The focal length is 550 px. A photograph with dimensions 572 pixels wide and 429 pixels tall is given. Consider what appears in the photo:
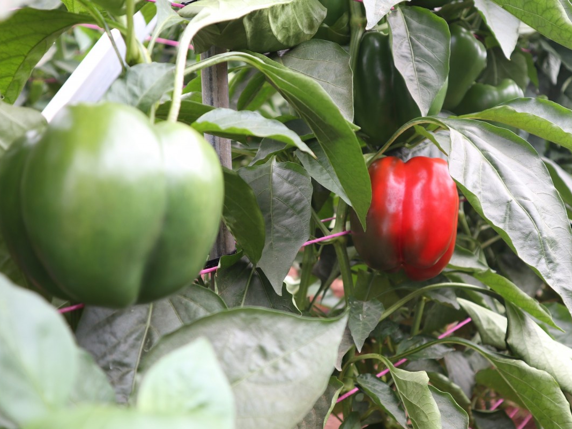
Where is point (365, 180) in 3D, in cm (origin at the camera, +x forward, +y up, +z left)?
(46, 3, -7)

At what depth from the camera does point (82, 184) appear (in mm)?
274

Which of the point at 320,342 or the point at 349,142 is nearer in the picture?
the point at 320,342

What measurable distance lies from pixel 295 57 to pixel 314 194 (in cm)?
27

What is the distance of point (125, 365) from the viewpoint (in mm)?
427

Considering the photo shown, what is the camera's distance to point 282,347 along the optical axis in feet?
1.22

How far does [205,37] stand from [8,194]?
32 centimetres

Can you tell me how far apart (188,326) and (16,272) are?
131 mm

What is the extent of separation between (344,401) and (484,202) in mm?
374

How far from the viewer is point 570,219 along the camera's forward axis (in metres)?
1.03

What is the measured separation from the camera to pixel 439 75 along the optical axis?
65cm

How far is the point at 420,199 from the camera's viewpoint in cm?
68

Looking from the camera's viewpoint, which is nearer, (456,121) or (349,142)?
(349,142)

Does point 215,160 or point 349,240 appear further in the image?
point 349,240

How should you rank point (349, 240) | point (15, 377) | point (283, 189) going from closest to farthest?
1. point (15, 377)
2. point (283, 189)
3. point (349, 240)

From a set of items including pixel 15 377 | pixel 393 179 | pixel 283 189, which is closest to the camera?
pixel 15 377

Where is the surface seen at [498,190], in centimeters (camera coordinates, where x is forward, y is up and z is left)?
(58, 3, -22)

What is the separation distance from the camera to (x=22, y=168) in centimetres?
32

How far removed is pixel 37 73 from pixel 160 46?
0.40m

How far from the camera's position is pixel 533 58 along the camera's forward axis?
4.23ft

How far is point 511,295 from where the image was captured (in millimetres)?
735

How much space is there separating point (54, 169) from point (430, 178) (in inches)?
19.9

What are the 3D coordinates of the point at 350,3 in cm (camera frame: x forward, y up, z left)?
(73, 28, -9)
